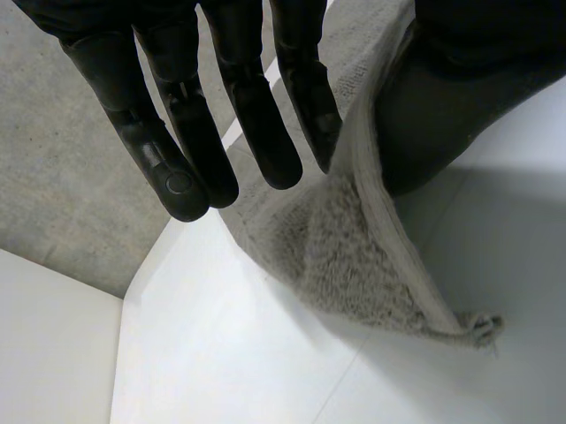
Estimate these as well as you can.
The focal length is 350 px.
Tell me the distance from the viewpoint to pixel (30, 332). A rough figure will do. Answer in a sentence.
From where the picture was taken, pixel (30, 332) is about 41 centimeters away.
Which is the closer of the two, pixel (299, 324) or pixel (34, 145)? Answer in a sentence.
Between pixel (299, 324) and pixel (34, 145), the one closer to the camera is pixel (299, 324).
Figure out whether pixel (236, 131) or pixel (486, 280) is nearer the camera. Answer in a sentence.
Comparing how far pixel (486, 280) and pixel (236, 131) are from the camera, the nearer is pixel (486, 280).
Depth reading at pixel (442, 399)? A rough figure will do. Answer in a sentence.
In camera coordinates, pixel (442, 399) has a depth of 10 centimeters.
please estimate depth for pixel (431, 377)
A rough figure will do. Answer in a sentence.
In camera coordinates, pixel (431, 377) has a depth of 11 centimeters.
